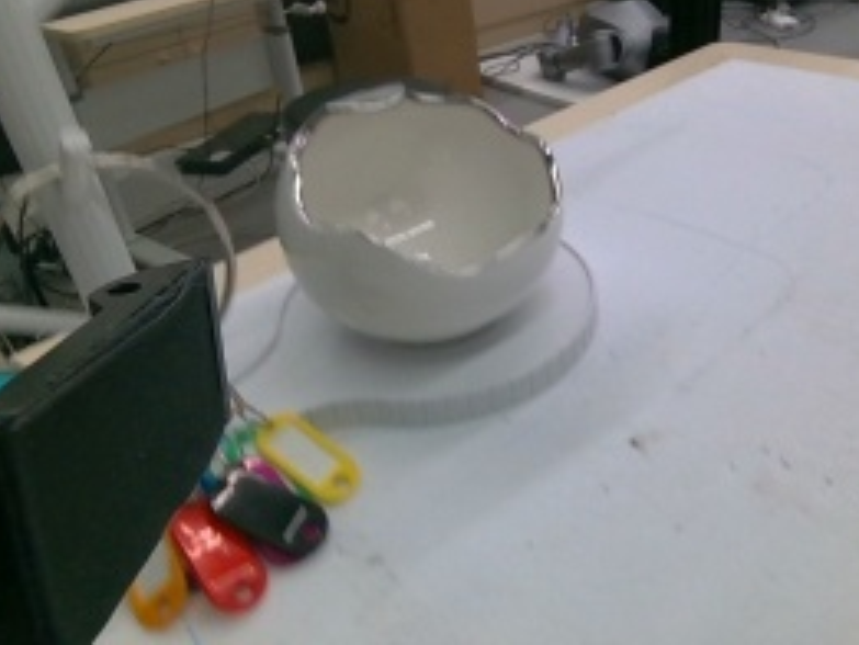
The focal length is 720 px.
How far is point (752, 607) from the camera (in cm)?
23.4
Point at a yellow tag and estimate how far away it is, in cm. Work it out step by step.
Position in the image: (297, 445)
Edge pixels: (293, 478), (328, 434)
Span in pixels = sqrt((328 - 293)**2 + (478 - 434)**2) = 56 px
Real span ~ 2.3 cm
Distance = focal length * real span / span in pixels = 720 * 2.3 / 56 = 29.6 cm
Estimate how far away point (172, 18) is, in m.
1.336
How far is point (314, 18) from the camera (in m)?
2.360
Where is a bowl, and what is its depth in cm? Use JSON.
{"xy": [419, 189], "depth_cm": 38.8}
